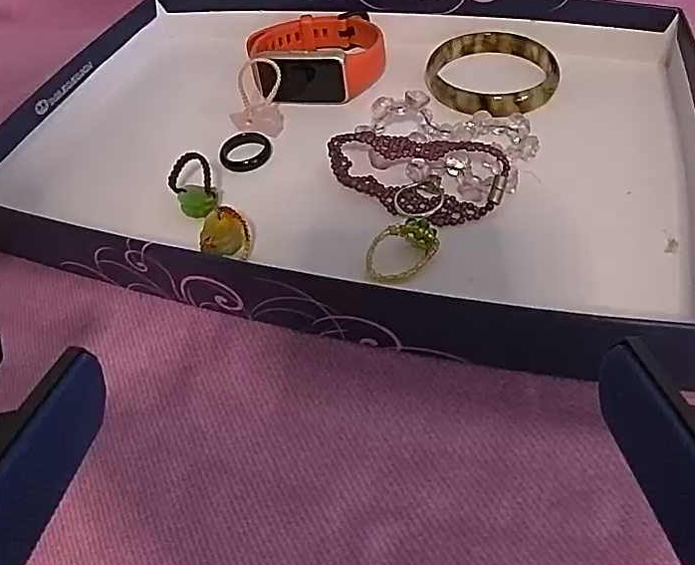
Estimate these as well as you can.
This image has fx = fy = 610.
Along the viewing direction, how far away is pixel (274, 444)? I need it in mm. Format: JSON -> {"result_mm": 166}
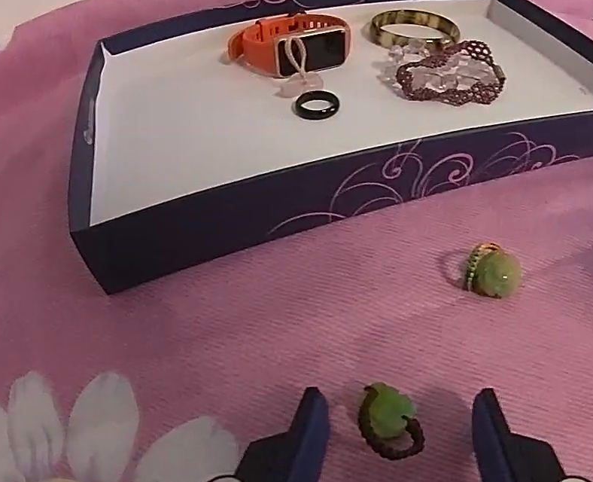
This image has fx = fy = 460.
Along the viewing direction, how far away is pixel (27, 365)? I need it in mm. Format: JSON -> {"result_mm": 141}
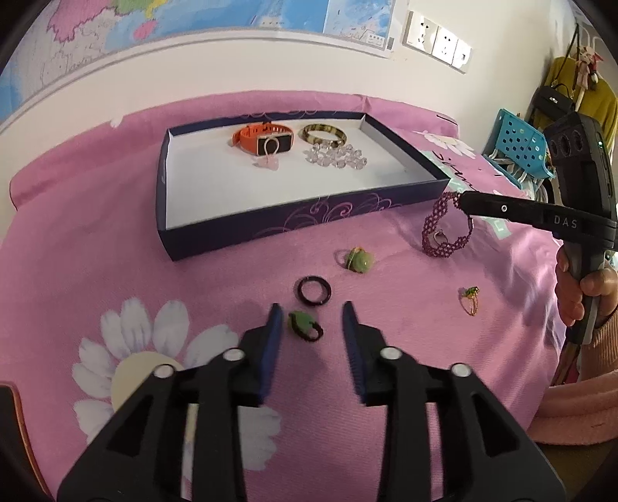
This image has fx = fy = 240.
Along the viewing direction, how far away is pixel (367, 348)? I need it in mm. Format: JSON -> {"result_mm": 83}
